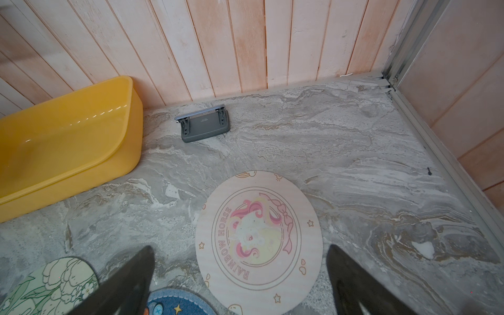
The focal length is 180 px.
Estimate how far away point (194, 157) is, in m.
0.350
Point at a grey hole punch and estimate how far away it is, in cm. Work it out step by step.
Pixel: (204, 127)
Endpoints: (181, 130), (228, 117)
Apparent size = sqrt((228 - 181)^2 + (130 - 117)^2) = 49 px
Physical size ≈ 10.4 cm
Depth = focal length * physical size / apparent size = 180 * 10.4 / 49 = 38.2 cm
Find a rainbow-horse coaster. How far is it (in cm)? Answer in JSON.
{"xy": [259, 240], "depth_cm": 25.1}
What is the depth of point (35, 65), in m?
0.403
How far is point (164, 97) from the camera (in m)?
0.459
